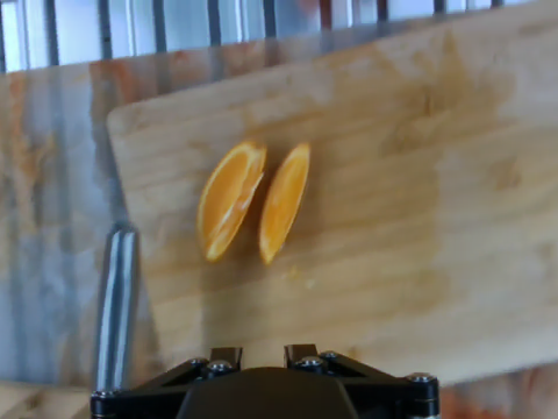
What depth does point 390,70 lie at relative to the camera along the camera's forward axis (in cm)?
36.2

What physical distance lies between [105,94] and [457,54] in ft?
0.819

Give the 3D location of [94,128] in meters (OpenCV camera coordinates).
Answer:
(-0.135, -0.059, 0.384)

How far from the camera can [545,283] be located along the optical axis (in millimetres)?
360

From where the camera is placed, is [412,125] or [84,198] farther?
[84,198]

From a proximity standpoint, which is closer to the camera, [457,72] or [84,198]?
[457,72]

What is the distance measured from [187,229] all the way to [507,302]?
0.738ft

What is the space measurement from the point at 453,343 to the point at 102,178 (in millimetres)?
275

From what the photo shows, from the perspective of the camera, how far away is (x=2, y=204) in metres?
0.388

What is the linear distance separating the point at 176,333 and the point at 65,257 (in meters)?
0.102

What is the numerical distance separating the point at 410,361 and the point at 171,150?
221 millimetres

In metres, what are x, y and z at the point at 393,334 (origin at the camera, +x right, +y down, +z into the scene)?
(0.079, 0.086, 0.363)

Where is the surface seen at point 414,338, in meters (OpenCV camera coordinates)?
(0.093, 0.089, 0.363)

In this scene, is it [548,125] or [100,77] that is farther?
[100,77]

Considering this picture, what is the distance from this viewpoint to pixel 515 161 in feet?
1.182

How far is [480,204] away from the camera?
0.361 m

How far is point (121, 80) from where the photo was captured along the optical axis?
15.07 inches

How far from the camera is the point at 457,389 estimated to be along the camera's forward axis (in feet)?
1.246

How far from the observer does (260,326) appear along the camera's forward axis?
0.366 meters

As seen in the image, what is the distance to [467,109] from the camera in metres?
0.361

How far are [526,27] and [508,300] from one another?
18.5cm
